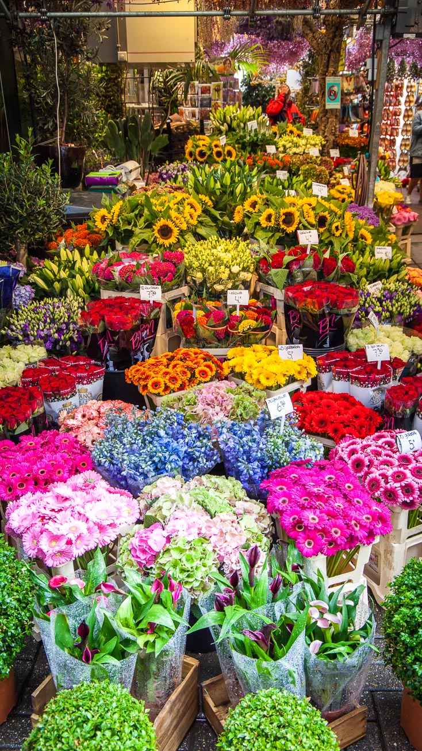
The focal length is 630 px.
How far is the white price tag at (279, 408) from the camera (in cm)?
257.8
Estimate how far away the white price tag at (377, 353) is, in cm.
308.0
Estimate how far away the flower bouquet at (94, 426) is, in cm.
290.4
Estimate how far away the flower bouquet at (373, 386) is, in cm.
308.0
